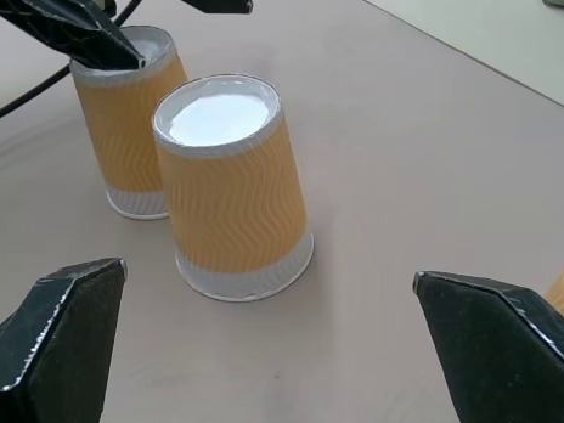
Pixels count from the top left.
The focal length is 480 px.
- Before I do anything, I need to know how wide the cup seen at (231, 182) is. Report lengths in centimeters. Digits only.
= 5.7
- How long is it, the cup seen at (231, 182), in centimeters? Digits only.
= 10.1
